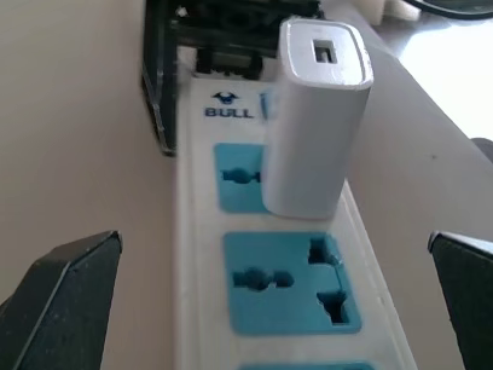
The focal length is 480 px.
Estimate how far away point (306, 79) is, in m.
0.120
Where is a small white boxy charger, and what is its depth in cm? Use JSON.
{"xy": [324, 80], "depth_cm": 12.0}
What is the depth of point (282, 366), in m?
0.117
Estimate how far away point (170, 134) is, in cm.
18.6
